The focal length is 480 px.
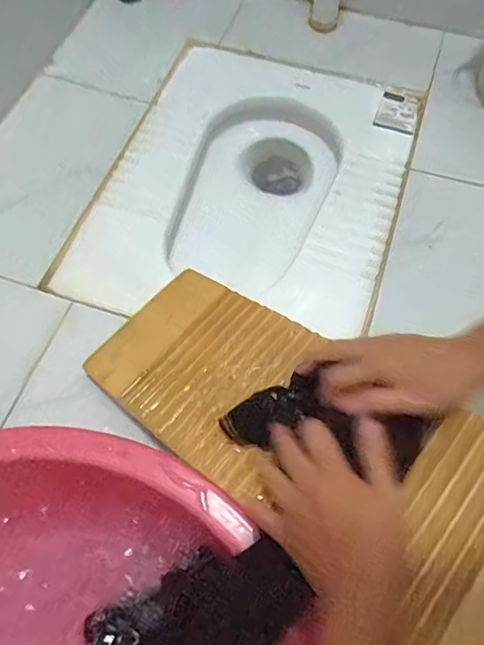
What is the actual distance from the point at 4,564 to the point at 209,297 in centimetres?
36.6

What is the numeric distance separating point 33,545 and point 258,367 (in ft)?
0.984

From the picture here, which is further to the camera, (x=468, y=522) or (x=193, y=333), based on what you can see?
(x=193, y=333)

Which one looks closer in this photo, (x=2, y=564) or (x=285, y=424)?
(x=285, y=424)

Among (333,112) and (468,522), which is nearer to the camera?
(468,522)

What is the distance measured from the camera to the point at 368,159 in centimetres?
80.2

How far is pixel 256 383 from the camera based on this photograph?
519 mm

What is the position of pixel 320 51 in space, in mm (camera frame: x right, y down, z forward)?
(166, -575, 1027)

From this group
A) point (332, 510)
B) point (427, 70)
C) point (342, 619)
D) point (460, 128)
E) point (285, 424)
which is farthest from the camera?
point (427, 70)

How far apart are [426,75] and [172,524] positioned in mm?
1079

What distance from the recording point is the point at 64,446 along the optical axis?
446mm

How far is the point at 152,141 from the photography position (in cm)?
82.8

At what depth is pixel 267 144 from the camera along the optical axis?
3.074ft

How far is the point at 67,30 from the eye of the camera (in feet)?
3.347

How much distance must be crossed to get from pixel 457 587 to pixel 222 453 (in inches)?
8.89

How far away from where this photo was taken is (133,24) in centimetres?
102.7

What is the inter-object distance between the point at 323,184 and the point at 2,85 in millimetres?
751

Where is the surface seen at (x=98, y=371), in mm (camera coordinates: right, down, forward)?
(-173, 59, 584)

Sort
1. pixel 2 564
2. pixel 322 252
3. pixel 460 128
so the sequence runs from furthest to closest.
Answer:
pixel 460 128
pixel 322 252
pixel 2 564

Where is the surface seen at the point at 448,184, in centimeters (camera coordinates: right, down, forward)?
(32.6, -21.7, 76.3)

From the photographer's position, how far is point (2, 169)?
2.606 ft

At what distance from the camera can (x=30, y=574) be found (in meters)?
0.498

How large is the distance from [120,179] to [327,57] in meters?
0.581
